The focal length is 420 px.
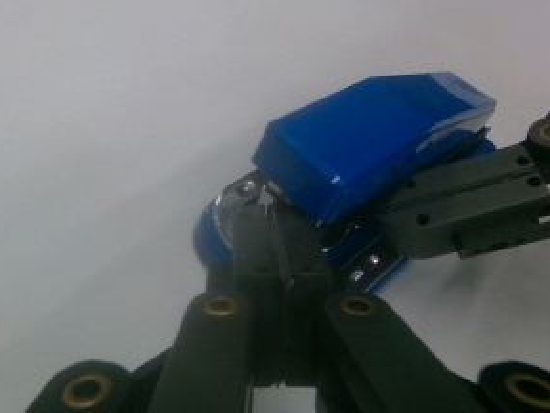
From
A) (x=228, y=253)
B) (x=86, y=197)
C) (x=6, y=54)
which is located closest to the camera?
(x=228, y=253)

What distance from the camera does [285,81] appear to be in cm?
20.6

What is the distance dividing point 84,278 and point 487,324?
134 mm

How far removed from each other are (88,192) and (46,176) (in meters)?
0.017

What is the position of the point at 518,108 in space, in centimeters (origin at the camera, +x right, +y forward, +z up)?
(12.7, 23.5, 5.2)

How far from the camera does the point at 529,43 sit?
286mm

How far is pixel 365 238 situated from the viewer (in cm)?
12.2

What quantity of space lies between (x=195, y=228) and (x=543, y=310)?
12.6 centimetres

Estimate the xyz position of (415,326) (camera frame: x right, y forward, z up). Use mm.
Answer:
(45, 140, -39)

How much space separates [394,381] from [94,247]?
0.347 feet

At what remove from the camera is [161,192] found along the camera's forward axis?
0.149 meters

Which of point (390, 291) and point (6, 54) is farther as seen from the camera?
point (6, 54)

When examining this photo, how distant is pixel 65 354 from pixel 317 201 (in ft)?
0.272

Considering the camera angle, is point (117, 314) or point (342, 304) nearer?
point (342, 304)

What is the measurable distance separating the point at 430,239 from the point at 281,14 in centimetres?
17.9

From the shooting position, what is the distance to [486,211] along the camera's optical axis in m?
0.112

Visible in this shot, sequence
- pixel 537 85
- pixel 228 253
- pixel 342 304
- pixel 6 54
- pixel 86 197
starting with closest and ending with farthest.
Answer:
pixel 342 304
pixel 228 253
pixel 86 197
pixel 6 54
pixel 537 85

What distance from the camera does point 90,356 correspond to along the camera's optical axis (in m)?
0.110

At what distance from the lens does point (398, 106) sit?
97 millimetres

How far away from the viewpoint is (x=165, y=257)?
13.3 centimetres

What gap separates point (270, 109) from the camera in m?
0.190

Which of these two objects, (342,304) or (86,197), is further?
(86,197)

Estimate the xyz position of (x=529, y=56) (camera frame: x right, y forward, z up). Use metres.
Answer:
(0.154, 0.274, 0.091)
